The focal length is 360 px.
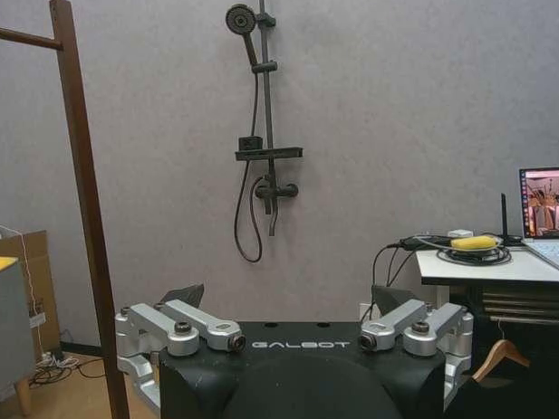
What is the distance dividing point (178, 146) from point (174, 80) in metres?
0.309

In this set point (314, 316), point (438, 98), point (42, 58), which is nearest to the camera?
point (438, 98)

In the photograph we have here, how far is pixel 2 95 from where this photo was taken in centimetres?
200.6

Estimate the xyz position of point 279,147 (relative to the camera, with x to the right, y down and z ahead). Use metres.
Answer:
(0.000, -0.273, 1.578)

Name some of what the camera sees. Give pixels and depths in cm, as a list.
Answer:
- rack post (86, 198): 91.2 cm

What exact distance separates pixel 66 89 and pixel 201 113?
0.829 m

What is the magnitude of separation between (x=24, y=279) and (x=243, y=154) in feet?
4.799

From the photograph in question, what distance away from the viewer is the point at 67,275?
2.054m

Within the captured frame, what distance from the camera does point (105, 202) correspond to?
1893mm

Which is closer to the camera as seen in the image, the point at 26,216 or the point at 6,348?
the point at 6,348

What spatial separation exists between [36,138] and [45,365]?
1.304 metres

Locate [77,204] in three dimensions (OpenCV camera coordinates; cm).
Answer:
(-112.6, -3.0, 194.3)

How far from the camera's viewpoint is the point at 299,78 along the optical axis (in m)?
1.508

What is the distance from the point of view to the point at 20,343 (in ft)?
4.911

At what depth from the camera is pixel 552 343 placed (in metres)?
0.945

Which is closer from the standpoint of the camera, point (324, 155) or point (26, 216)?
point (324, 155)

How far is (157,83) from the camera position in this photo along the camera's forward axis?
1.712 m

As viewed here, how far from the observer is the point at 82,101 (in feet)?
2.931
